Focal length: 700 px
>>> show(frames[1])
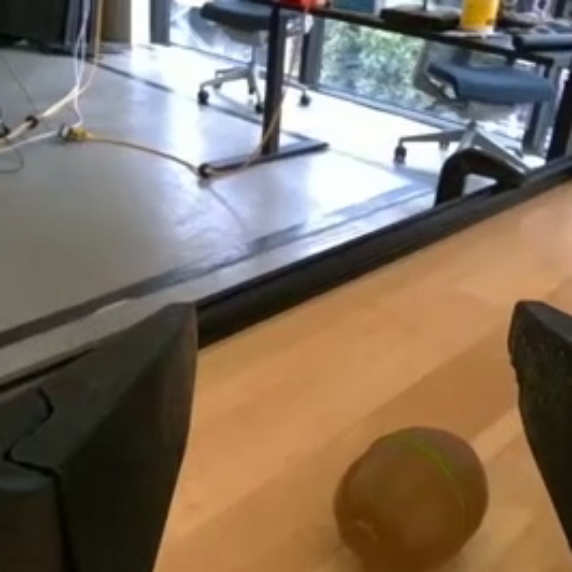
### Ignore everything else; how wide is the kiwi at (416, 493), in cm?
6.3

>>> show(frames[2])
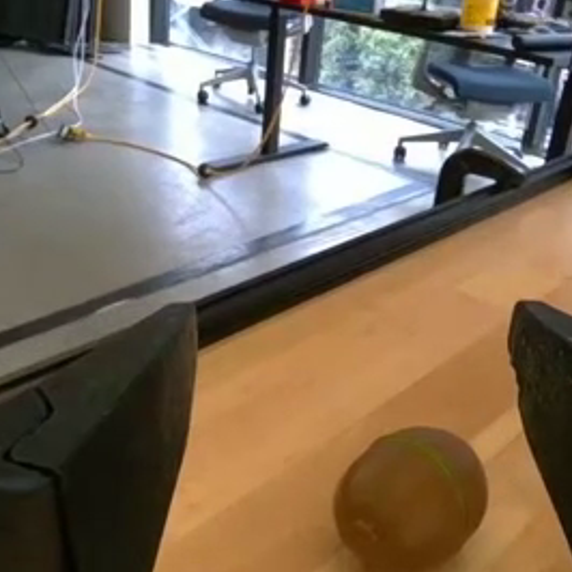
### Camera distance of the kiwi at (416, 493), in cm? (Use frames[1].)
26.2

